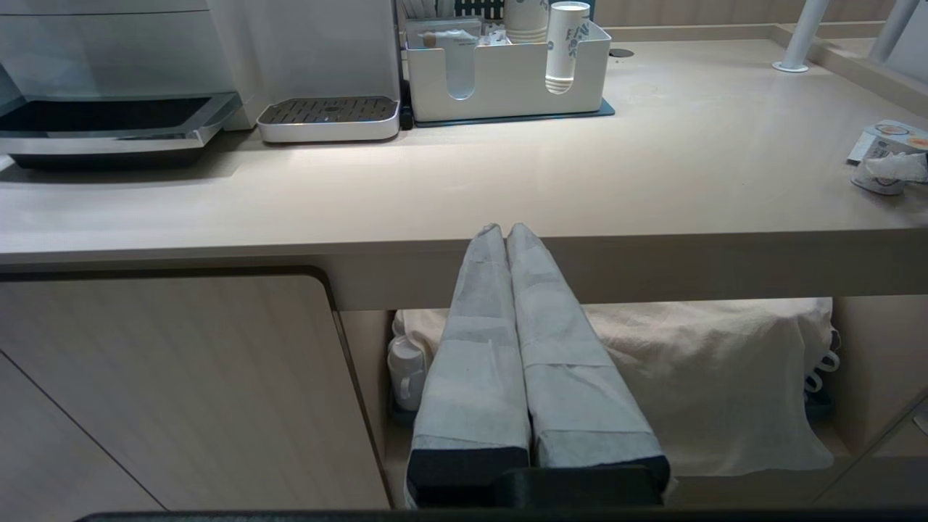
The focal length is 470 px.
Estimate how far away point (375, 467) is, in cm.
77.1
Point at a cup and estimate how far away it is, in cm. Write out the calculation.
Pixel: (533, 22)
Endpoints: (504, 21), (547, 21)
Span in pixels = 547 − 504 = 43 px
Actual span ≈ 6.3 cm
Distance from the camera = focal length × actual span / span in pixels = 470 × 6.3 / 43 = 68.9 cm
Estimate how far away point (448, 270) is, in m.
0.501
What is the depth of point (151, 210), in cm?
53.2
